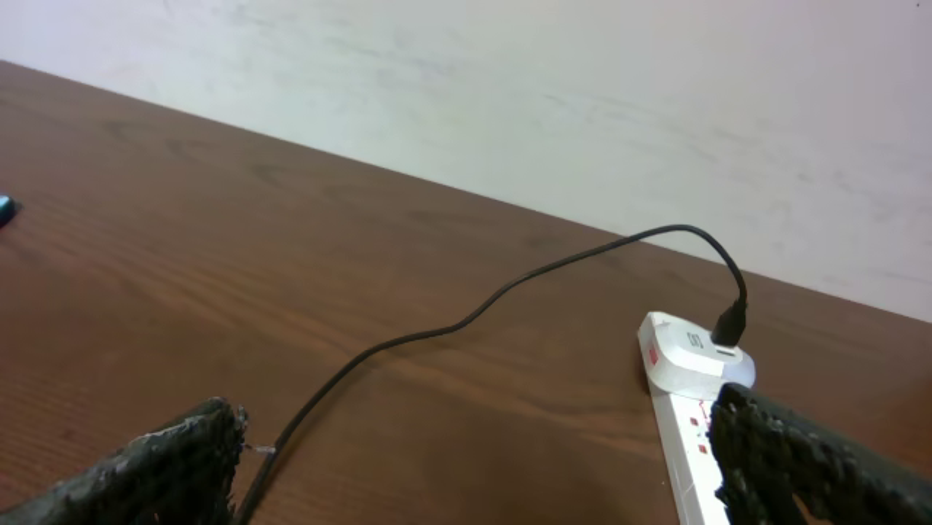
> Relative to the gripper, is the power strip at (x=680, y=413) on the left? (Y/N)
N
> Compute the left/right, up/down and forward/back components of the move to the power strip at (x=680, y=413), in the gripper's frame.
14.7 cm to the right, 15.6 cm down, 17.6 cm forward
